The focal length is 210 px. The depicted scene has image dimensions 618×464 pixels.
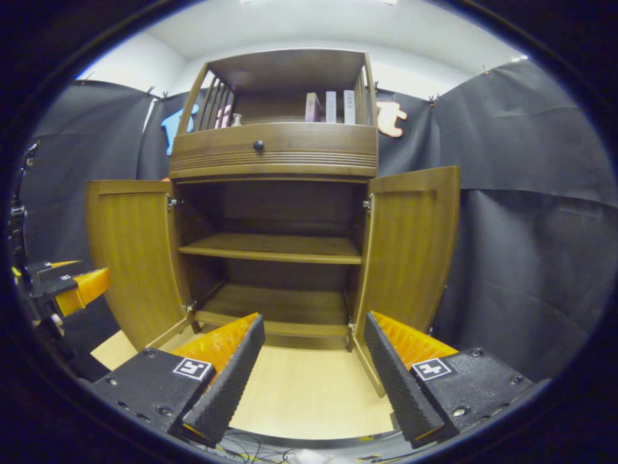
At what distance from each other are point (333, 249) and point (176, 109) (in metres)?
1.249

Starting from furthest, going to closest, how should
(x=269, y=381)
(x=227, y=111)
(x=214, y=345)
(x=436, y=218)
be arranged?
(x=227, y=111)
(x=269, y=381)
(x=436, y=218)
(x=214, y=345)

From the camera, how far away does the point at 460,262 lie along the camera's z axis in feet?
2.575

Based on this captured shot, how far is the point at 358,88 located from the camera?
574 mm

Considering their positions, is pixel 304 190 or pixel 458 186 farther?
pixel 304 190

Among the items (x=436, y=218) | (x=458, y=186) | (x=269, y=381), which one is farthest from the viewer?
(x=269, y=381)

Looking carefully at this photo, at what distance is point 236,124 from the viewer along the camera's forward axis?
2.353ft

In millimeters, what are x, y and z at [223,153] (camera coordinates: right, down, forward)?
(-216, -225, 446)

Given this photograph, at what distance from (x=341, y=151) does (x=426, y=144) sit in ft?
2.936

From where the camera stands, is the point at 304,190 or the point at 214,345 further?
the point at 304,190

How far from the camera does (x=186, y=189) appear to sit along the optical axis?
543 millimetres

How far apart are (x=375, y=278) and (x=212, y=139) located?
0.557 m

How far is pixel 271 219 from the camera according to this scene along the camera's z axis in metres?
0.831

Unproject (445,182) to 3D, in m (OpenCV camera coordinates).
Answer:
(0.160, -0.067, 0.195)

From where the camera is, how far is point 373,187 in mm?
435

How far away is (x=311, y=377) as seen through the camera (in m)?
0.438

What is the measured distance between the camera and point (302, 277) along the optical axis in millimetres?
878

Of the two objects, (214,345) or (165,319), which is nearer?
(214,345)

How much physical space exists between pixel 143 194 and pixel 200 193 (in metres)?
0.270

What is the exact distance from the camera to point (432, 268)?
0.737ft

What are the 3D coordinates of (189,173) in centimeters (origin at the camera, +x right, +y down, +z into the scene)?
(-31.6, -17.8, 45.4)

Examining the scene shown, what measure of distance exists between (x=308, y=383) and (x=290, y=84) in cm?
126.1

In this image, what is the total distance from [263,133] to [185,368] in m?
0.516
